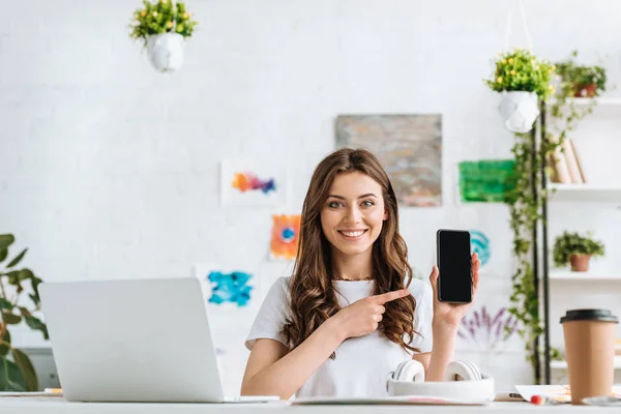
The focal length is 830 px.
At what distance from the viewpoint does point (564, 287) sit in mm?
3707

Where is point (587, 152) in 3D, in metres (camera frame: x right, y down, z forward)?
(1.26, -0.25, 3.77)

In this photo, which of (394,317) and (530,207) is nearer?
(394,317)

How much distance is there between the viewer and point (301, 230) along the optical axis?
1.98 meters

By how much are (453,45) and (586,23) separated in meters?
0.62

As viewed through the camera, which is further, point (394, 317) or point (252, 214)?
point (252, 214)

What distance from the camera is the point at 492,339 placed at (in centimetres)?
368

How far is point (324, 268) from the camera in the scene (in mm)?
2000

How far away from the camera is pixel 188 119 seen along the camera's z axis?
3.83 meters

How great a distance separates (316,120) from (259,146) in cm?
29

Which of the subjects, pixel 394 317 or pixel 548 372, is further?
pixel 548 372

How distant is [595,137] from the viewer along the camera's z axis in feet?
12.4

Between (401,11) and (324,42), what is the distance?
382mm

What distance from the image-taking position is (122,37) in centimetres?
389

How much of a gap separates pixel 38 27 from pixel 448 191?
206 cm

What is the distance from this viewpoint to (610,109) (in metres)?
3.65

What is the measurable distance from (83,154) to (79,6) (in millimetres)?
708

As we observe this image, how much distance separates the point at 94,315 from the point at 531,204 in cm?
275

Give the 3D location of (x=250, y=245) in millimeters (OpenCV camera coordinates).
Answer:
(-270, 176, 3771)

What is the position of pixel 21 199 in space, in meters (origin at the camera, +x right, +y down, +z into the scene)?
(-1.33, -0.04, 3.83)

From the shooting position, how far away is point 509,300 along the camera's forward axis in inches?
145
